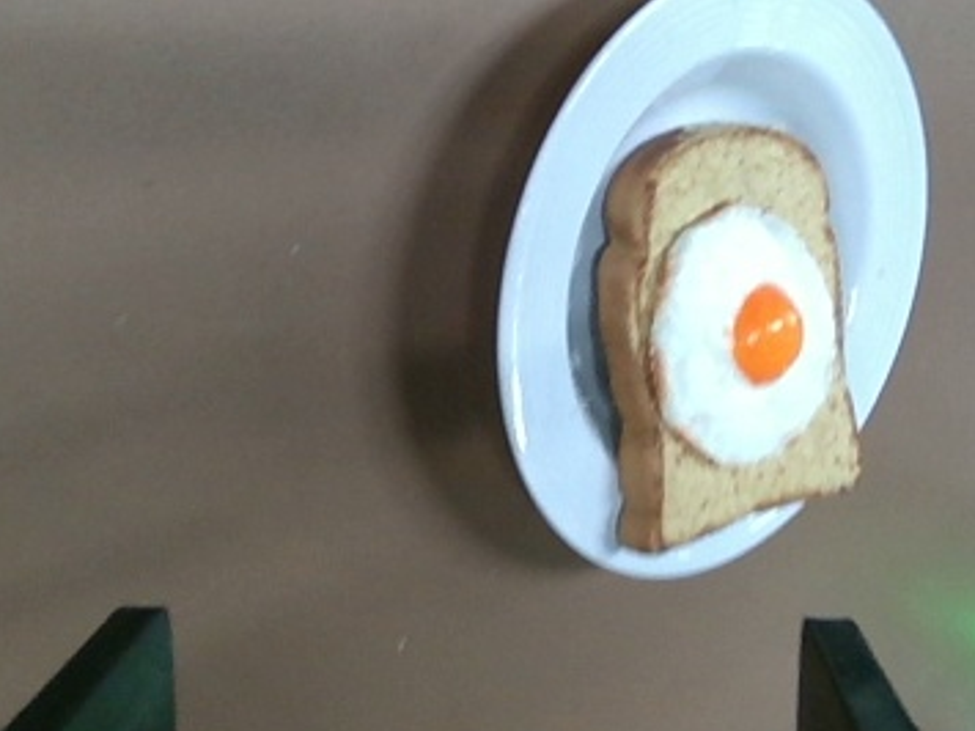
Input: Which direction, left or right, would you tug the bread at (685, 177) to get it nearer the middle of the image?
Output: Left.
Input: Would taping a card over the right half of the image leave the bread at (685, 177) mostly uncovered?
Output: No.
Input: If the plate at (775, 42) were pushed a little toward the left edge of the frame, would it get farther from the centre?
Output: No.
